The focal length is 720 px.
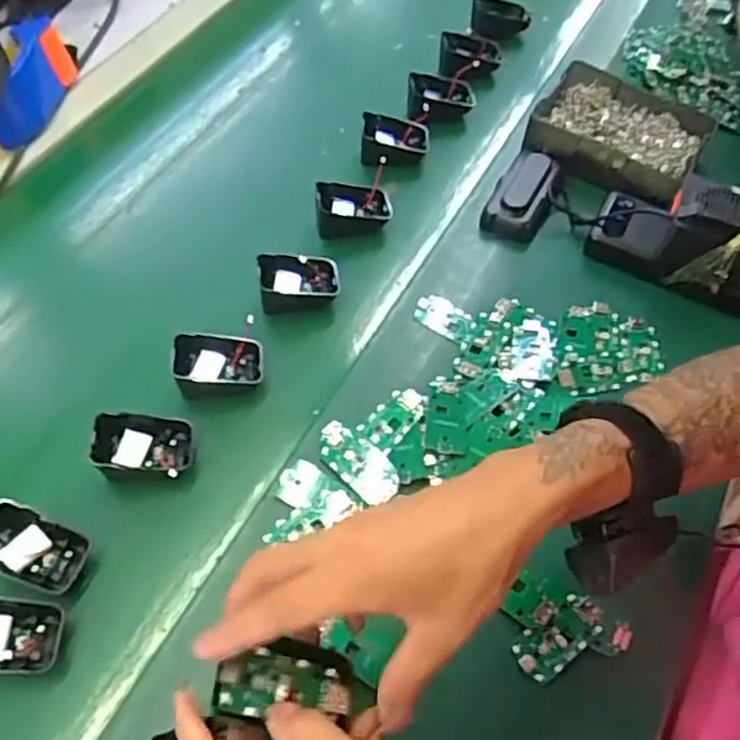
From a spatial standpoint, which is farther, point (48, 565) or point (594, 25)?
point (594, 25)

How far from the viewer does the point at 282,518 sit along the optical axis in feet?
1.66

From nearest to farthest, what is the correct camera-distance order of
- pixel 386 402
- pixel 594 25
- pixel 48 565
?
pixel 48 565
pixel 386 402
pixel 594 25

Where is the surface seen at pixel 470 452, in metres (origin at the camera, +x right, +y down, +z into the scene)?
(0.073, 0.061, 0.531)

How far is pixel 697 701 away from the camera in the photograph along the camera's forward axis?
49.8 centimetres

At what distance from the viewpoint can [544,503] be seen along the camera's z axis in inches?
13.42

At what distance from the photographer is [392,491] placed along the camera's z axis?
51.7 centimetres

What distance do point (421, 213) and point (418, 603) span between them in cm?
46.3

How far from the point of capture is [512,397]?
565 millimetres

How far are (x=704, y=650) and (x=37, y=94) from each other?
789 millimetres

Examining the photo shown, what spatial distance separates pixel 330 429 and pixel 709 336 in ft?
1.11

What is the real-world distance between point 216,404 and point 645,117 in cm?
52.6

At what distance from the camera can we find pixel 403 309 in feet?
2.04

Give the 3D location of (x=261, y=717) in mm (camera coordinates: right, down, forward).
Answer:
(-51, 162, 334)

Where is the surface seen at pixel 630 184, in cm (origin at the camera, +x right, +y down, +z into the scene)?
(25.4, -18.1, 71.1)

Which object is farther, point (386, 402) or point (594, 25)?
point (594, 25)

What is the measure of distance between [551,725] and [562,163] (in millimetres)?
511

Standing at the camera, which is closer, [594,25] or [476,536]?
[476,536]

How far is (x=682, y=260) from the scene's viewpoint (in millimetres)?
623

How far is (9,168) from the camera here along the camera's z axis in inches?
28.49

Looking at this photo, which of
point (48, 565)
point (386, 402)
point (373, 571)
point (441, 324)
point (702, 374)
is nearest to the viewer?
point (373, 571)

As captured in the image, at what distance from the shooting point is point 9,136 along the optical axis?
719 mm

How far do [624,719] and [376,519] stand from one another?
28.5 centimetres
